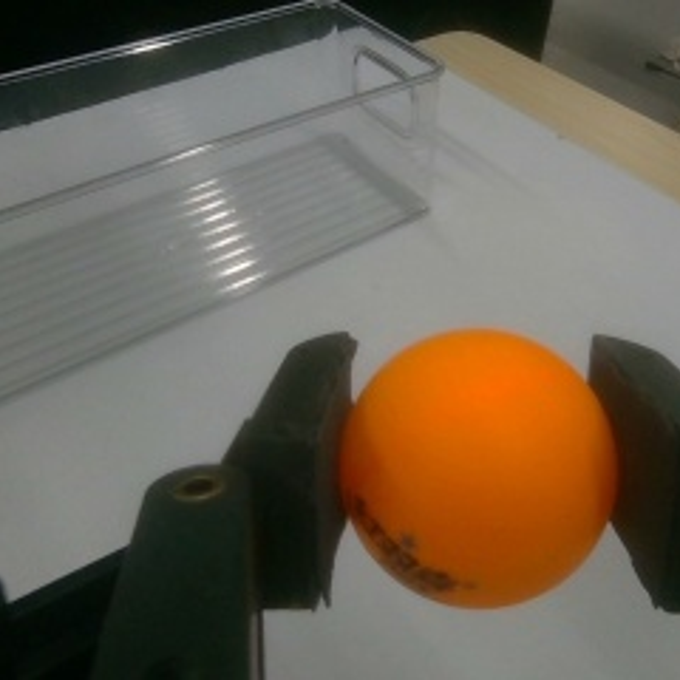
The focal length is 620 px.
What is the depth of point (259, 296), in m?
0.270
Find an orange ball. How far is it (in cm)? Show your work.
Position in the image: (477, 463)
Endpoints: (381, 369), (577, 566)
Apparent span = √((577 - 381)² + (566 - 369)²) = 278 px
Actual span ≈ 3.6 cm
Distance from the camera = focal length × actual span / apparent span = 620 × 3.6 / 278 = 8.0 cm
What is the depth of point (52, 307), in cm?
26.1
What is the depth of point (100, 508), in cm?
20.3
